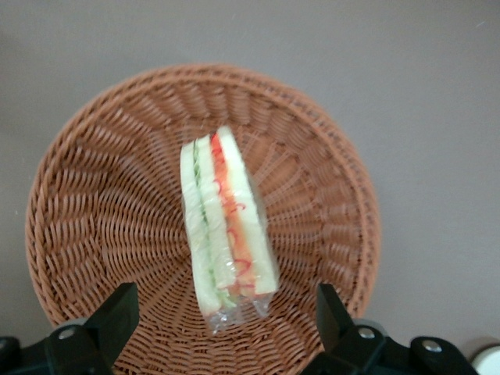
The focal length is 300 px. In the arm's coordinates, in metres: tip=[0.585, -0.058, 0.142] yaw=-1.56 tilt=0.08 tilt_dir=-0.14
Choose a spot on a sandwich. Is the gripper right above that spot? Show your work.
Sandwich: at (224, 227)
Spot straight below the gripper: (231, 278)
Gap right in the picture: about -0.005 m
Gap up in the picture: about 0.026 m
Picture right, in the arm's axes = (cos(yaw), sin(yaw)) = (cos(-1.56), sin(-1.56)) = (0.011, -1.000)
Picture up, in the arm's axes = (-sin(yaw), cos(yaw)) = (1.000, 0.011)
Move = gap right * picture right + gap up * picture up = -0.005 * (0.011, -1.000) + 0.026 * (1.000, 0.011) = (0.026, 0.005) m
Target = tip + move = (0.585, -0.058) + (0.026, 0.005) = (0.611, -0.053) m
Length of the move = sqrt(0.026^2 + 0.005^2) = 0.026 m
Lined up (within 0.02 m)? 0.026 >= 0.02, so no
